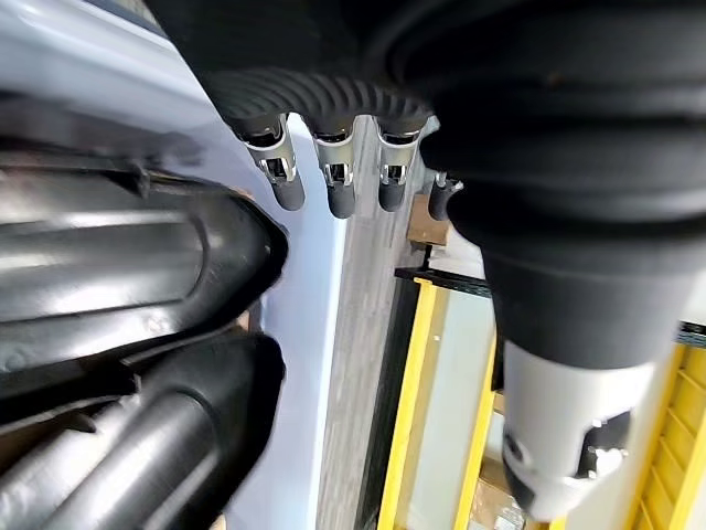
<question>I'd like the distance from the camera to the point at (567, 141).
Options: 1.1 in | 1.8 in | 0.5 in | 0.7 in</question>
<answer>1.8 in</answer>
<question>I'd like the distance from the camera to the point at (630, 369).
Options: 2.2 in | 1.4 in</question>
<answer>2.2 in</answer>
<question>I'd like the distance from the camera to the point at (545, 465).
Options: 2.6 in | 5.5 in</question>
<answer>2.6 in</answer>
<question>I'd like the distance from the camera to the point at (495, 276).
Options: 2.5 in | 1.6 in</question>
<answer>2.5 in</answer>
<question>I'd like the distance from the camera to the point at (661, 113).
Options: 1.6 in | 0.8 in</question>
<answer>1.6 in</answer>
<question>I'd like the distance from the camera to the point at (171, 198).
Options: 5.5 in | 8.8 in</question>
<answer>8.8 in</answer>
